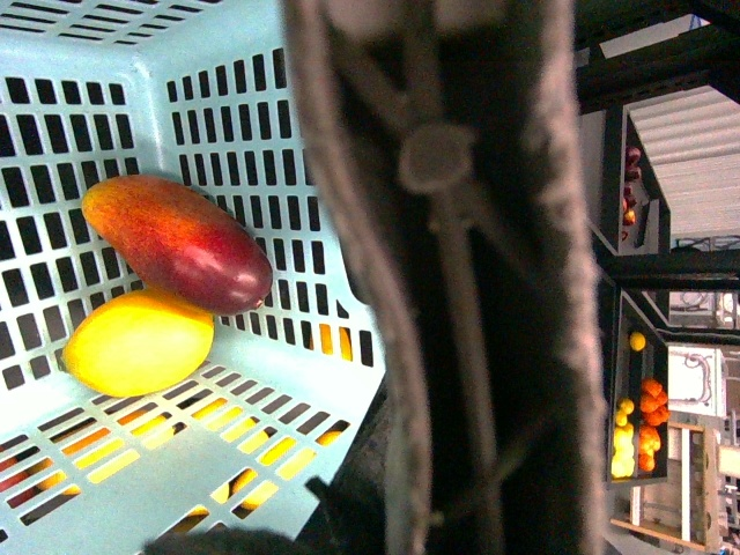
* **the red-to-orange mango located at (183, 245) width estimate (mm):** 62
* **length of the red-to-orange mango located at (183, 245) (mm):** 119
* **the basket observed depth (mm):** 294
